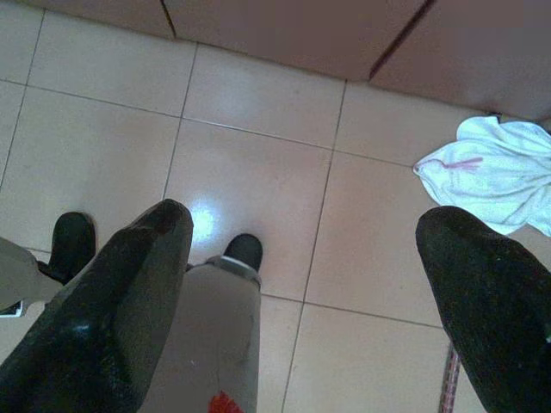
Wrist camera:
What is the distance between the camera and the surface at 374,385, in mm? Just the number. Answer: 658
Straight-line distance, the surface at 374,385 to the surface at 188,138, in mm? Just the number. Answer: 591
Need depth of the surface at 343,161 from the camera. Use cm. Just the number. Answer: 67.3
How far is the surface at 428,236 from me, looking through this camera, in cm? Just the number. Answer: 9.5
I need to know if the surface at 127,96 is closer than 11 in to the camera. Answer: No
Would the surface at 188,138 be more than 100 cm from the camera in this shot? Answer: No
